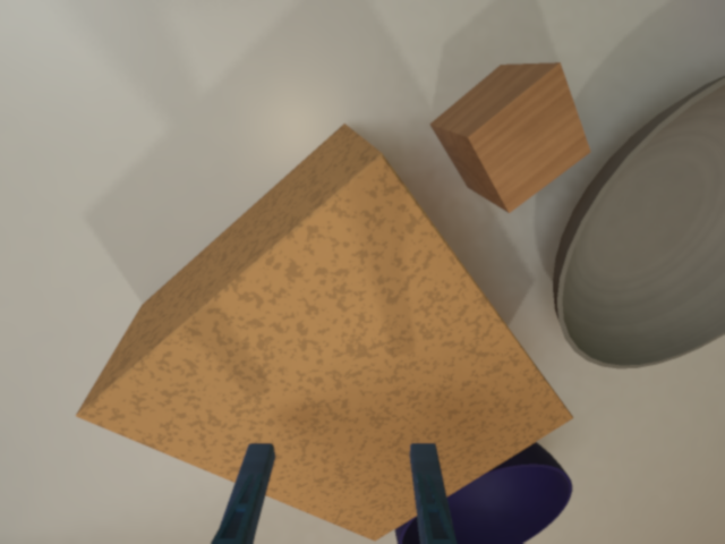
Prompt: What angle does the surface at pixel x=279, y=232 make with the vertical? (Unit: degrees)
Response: 0

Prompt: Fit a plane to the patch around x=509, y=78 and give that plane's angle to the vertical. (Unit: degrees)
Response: 0

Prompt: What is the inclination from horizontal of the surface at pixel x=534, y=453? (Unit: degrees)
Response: 85

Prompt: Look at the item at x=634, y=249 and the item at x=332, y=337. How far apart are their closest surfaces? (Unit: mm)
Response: 25

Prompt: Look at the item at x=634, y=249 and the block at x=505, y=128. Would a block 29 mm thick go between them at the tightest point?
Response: No.

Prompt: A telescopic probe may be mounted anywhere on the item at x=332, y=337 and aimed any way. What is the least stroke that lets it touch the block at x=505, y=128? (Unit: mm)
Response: 32

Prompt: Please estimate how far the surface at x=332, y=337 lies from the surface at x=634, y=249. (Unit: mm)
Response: 223

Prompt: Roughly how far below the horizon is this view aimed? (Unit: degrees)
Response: 58

